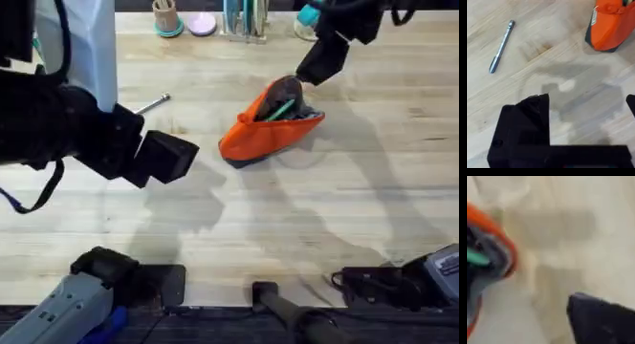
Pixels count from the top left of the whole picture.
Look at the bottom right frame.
closer one (pixel x=476, y=179, pixel x=628, y=300) = pixel x=476, y=179
pixel x=627, y=176 ↔ pixel x=621, y=199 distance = 22 millimeters
pixel x=517, y=321 observed depth = 405 millimeters
range pixel x=509, y=263 to pixel x=628, y=300 = 168 millimeters
